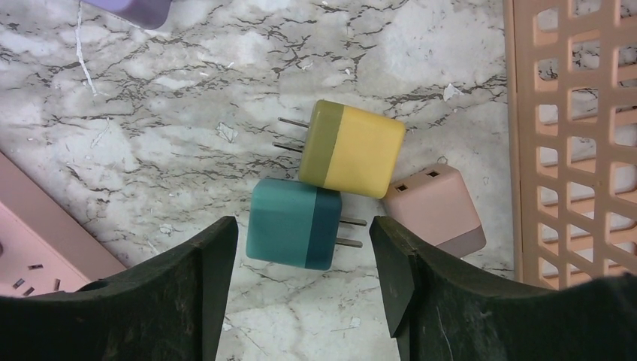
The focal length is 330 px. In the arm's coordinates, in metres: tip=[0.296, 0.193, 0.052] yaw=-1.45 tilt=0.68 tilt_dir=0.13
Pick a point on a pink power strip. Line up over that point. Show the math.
Pink power strip: pixel (54, 259)
Going straight down, the gripper lands at: (306, 216)
Error right in the picture: about -0.130 m
Error up in the picture: about -0.022 m
Picture right, in the arm's axes = (cos(yaw), sin(yaw)) = (cos(-1.45), sin(-1.45)) = (0.121, -0.993)
Picture up, in the arm's axes = (-sin(yaw), cos(yaw)) = (0.993, 0.121)
Move = error right * picture right + error up * picture up = -0.130 * (0.121, -0.993) + (-0.022) * (0.993, 0.121) = (-0.038, 0.126) m
New position = tip + move = (0.296, 0.193) + (-0.038, 0.126) = (0.258, 0.319) m
Distance to move = sqrt((-0.038)^2 + 0.126^2) = 0.132 m
Lined up before moving (within 0.02 m)? 0.132 >= 0.02, so no
